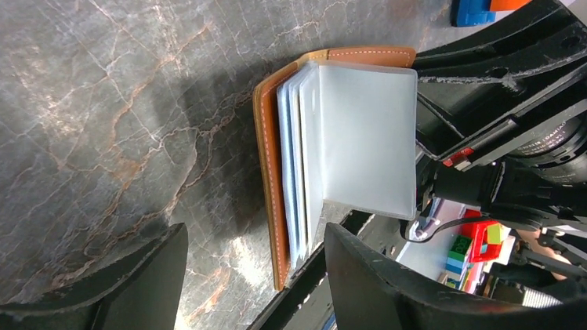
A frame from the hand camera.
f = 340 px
Prompt: The brown leather bifold card holder at pixel (x=375, y=55): still ahead of the fingertips after they advance 5 centimeters in the direction they face? Answer in JSON.
Response: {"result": true}

Prompt: What's the left-right separation from the fingertips to the brown leather bifold card holder at pixel (x=375, y=55)? Use centimetres. Answer in JSON. Count right as positive.
Response: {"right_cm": 6.9}

